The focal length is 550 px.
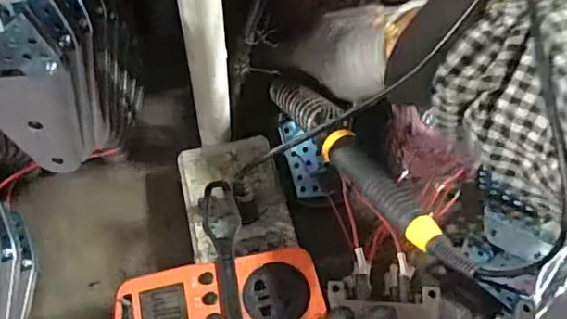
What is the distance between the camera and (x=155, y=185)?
0.469m

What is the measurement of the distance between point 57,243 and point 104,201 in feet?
0.157

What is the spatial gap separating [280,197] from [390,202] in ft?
0.435

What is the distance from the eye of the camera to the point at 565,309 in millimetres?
332

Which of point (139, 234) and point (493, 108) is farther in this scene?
point (139, 234)

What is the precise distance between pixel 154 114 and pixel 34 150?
0.158m

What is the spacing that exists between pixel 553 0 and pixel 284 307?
0.234 metres

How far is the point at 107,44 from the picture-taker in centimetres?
41.1

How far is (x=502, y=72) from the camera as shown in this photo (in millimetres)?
289

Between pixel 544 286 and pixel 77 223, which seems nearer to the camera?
pixel 544 286

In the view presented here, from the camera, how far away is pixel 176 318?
1.108 ft

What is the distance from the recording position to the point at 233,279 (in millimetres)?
348

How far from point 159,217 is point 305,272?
0.533ft

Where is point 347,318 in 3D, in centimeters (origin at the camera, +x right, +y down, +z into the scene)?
(3.8, 9.5, 33.0)

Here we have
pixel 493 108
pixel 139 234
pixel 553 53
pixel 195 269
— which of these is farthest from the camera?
pixel 139 234

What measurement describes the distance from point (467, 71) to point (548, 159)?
63 mm

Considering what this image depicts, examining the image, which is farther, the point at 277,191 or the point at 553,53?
the point at 277,191

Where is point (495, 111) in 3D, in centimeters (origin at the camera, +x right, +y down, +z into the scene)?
(11.7, -2.6, 30.4)

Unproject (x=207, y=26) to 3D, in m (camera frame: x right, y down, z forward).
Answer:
(-0.045, -0.079, 0.330)

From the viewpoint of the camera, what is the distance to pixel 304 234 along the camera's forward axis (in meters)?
0.460

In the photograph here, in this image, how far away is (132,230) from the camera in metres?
0.444

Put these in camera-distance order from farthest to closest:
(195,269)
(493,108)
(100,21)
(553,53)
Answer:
1. (100,21)
2. (195,269)
3. (493,108)
4. (553,53)

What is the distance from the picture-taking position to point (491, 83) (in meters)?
0.291
